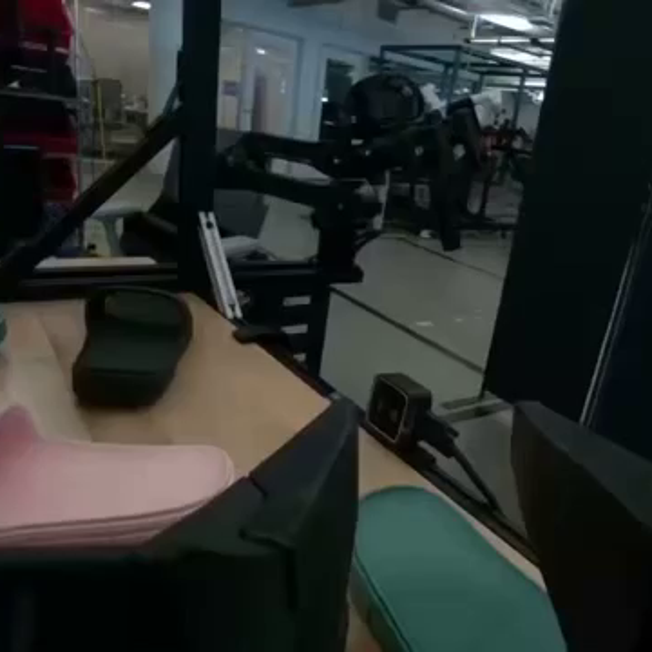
- the dark green slide at (442, 598) in-plane end effector correction: Right 0.8 inches, down 7.0 inches
- fingertips to the dark green slide at (442, 598) along approach axis: 5.6 inches
